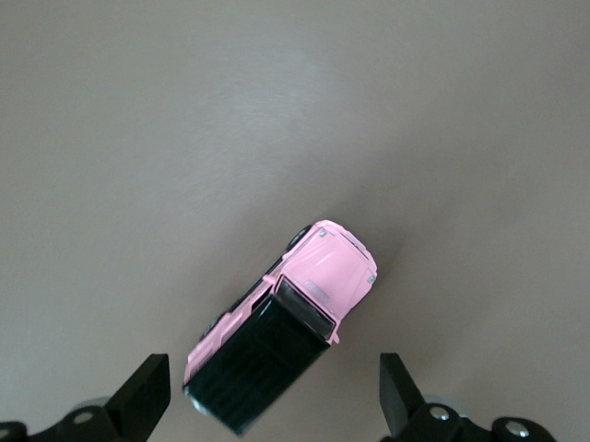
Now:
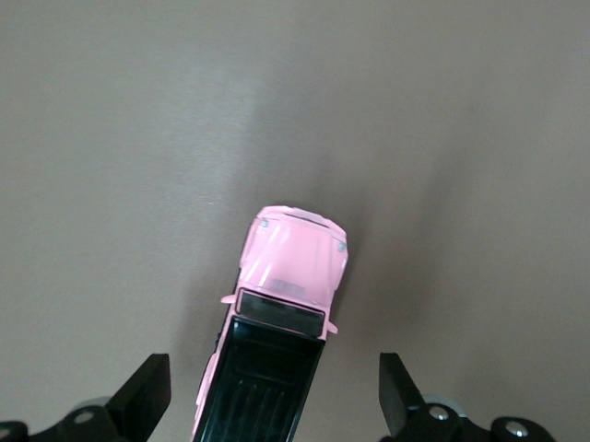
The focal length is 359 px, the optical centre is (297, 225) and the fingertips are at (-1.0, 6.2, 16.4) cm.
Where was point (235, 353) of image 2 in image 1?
[260, 322]
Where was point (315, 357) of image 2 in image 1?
[317, 353]
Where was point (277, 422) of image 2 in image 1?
[265, 390]
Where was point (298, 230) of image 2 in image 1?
[345, 250]
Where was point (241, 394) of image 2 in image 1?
[249, 356]
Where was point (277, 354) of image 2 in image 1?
[290, 338]
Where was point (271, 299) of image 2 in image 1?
[301, 294]
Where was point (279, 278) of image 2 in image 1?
[314, 281]
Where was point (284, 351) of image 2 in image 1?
[296, 337]
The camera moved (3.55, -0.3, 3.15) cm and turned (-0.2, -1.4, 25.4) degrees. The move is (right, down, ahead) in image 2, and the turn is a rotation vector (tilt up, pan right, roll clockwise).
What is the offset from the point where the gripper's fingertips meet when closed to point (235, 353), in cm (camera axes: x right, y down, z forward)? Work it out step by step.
Match in image 1: (260, 322)
Lens distortion: small
Corrected for the turn = (260, 322) rotated by (0.2, 1.4, -25.4) degrees = (313, 325)
Disparity in x = 313 - 235 = 78 px
Pixels from centre = 313 - 297 = 16 px
Depth = (focal length * move right - pixels from centre * move ahead) / disparity = (359 * 3.55 - 16 * 3.15) / 78 = (1274.45 - 50.4) / 78 = 1224.05 / 78 = 15.7 cm
Right of the camera = (x - centre x) * depth / focal length = (235 - 297) * 15.7 / 359 = -2.7 cm
Down from the camera = (y - centre y) * depth / focal length = (353 - 225) * 15.7 / 359 = 5.6 cm
Offset = (right, down, depth) - fingertips = (-2.7, 5.6, 15.7) - (-1.0, 6.2, 16.4) = (-1.7, -0.6, -0.7) cm
Is that point where the fingertips would close? yes
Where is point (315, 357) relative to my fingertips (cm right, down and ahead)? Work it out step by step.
Match in image 1: (317, 353)
Lens distortion: small
Corrected for the turn = (317, 353) rotated by (0.2, 1.4, -25.4) degrees = (378, 329)
Disparity in x = 378 - 315 = 63 px
Pixels from centre = 378 - 297 = 81 px
Depth = (focal length * move right - pixels from centre * move ahead) / disparity = (359 * 3.55 - 81 * 3.15) / 63 = (1274.45 - 255.15) / 63 = 1019.3 / 63 = 16.2 cm
Right of the camera = (x - centre x) * depth / focal length = (315 - 297) * 16.2 / 359 = 0.8 cm
Down from the camera = (y - centre y) * depth / focal length = (357 - 225) * 16.2 / 359 = 6.0 cm
Offset = (right, down, depth) - fingertips = (0.8, 6.0, 16.2) - (-1.0, 6.2, 16.4) = (1.8, -0.2, -0.2) cm
Is that point where the fingertips would close? yes
